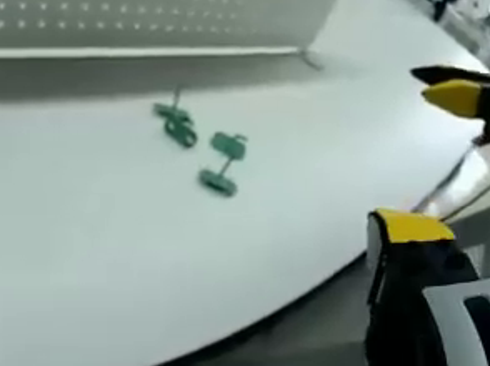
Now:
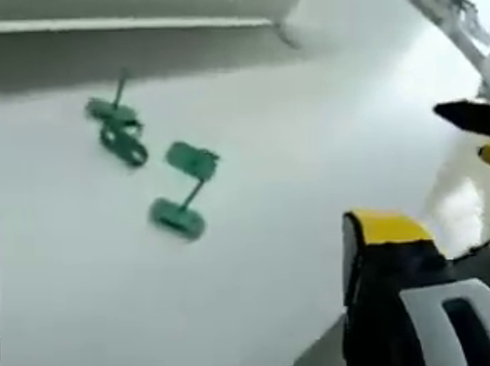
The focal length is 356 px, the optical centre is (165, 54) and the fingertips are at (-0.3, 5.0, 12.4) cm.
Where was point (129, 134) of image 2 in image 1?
[185, 126]
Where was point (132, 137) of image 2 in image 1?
[187, 127]
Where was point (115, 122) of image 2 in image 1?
[175, 118]
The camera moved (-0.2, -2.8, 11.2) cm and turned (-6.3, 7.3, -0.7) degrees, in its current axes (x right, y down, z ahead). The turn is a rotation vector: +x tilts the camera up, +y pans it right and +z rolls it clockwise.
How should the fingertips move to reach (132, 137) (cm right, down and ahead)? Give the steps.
Match in image 1: (187, 127)
Lens distortion: small
Corrected for the turn = (187, 127) rotated by (6.3, -7.3, 0.7) degrees = (141, 87)
Disparity in y = 87 − 137 = -50 px
Pixels from centre = 87 − 54 = 33 px
Depth = (focal length × move down − pixels from centre × move ahead) ÷ disparity = (356 × (-2.8) − 33 × 11.2) ÷ (-50) = (-996.8 − 369.6) ÷ (-50) = -1366.4 ÷ (-50) = 27.3 cm
Right of the camera = (x − centre x) × depth ÷ focal length = (132 − 165) × 27.3 ÷ 356 = -2.5 cm
Down from the camera = (y − centre y) × depth ÷ focal length = (137 − 54) × 27.3 ÷ 356 = 6.4 cm
Offset = (right, down, depth) − fingertips = (-2.5, 6.4, 27.3) − (-0.3, 5.0, 12.4) = (-2.2, 1.4, 14.9) cm
Between the fingers? no
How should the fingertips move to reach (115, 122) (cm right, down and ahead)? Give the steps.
Match in image 1: (175, 118)
Lens distortion: small
Corrected for the turn = (175, 118) rotated by (6.3, -7.3, 0.7) degrees = (129, 78)
Disparity in y = 78 − 122 = -44 px
Pixels from centre = 78 − 54 = 24 px
Depth = (focal length × move down − pixels from centre × move ahead) ÷ disparity = (356 × (-2.8) − 24 × 11.2) ÷ (-44) = (-996.8 − 268.8) ÷ (-44) = -1265.6 ÷ (-44) = 28.8 cm
Right of the camera = (x − centre x) × depth ÷ focal length = (115 − 165) × 28.8 ÷ 356 = -4.0 cm
Down from the camera = (y − centre y) × depth ÷ focal length = (122 − 54) × 28.8 ÷ 356 = 5.5 cm
Offset = (right, down, depth) − fingertips = (-4.0, 5.5, 28.8) − (-0.3, 5.0, 12.4) = (-3.7, 0.5, 16.4) cm
Between the fingers? no
